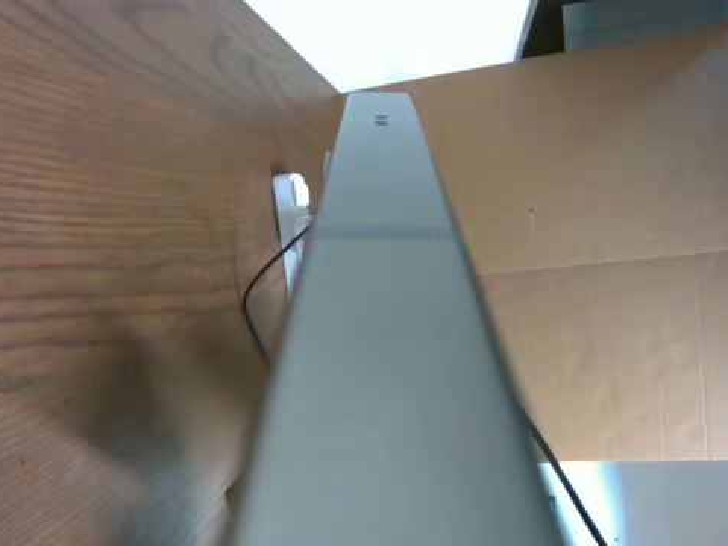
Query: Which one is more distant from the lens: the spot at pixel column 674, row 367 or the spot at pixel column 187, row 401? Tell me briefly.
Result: The spot at pixel column 674, row 367, by depth.
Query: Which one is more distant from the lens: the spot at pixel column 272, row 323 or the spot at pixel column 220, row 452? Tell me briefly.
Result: The spot at pixel column 272, row 323, by depth.
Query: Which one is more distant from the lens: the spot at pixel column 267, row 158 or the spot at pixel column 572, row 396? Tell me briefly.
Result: The spot at pixel column 572, row 396, by depth.
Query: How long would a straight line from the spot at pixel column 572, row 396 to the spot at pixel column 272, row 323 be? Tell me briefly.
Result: That's roughly 71.1 cm.
